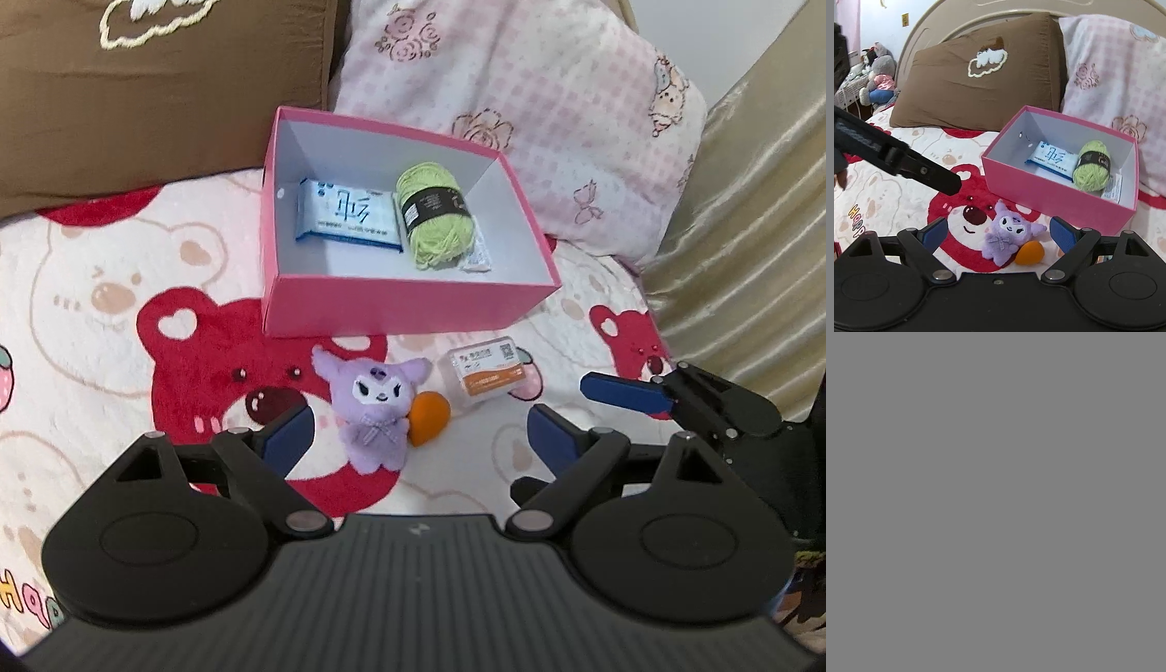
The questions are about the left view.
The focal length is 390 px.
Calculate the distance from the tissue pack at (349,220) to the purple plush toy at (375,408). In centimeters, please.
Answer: About 23.2 centimeters apart.
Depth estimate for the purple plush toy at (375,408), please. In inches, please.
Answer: Approximately 13.9 inches.
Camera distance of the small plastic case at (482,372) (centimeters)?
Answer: Estimated at 43.3 centimeters.
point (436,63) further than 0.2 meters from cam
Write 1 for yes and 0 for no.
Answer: 1
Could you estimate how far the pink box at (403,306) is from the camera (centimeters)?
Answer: Looks like 37.3 centimeters.
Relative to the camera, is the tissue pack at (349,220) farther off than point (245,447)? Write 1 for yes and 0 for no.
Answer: 1
